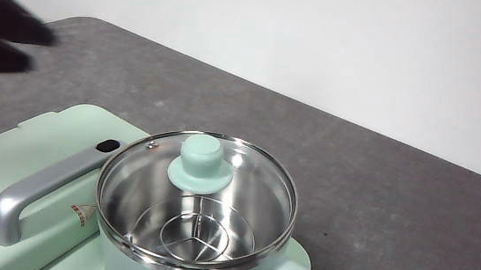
### check: width of the lid knob at <200, 171> < 10 cm?
yes

### Distance of the lid knob at <200, 171> from the lens? (Unit: centimetres) No need to be exact. Digits only.
28

